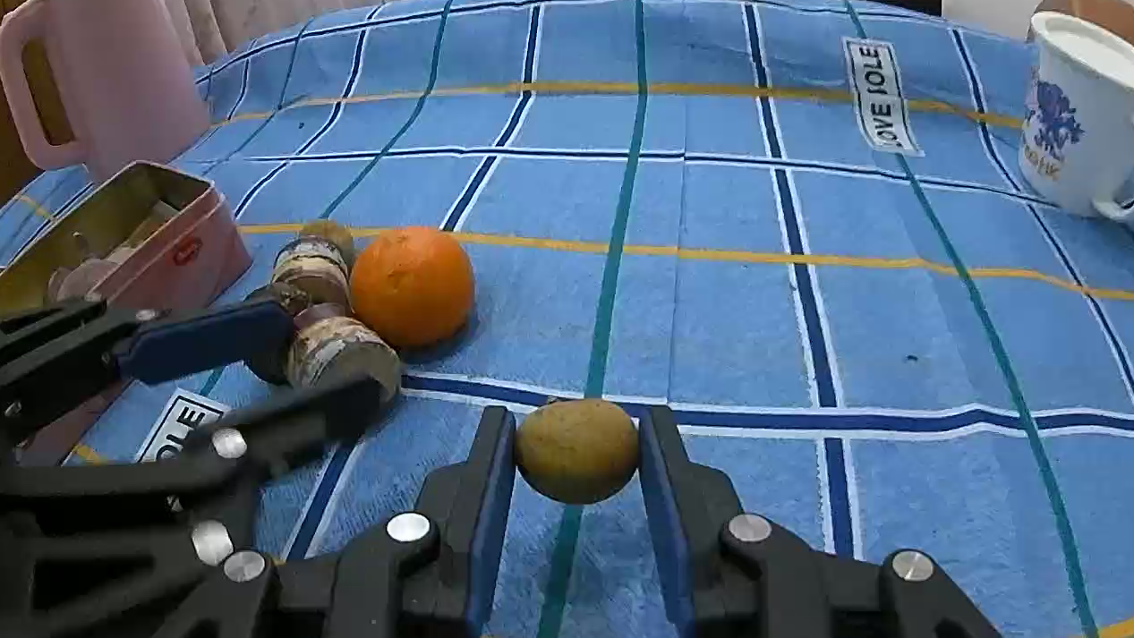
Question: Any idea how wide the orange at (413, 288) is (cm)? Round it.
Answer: 4 centimeters

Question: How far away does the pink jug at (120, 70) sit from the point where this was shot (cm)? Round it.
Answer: 33 centimeters

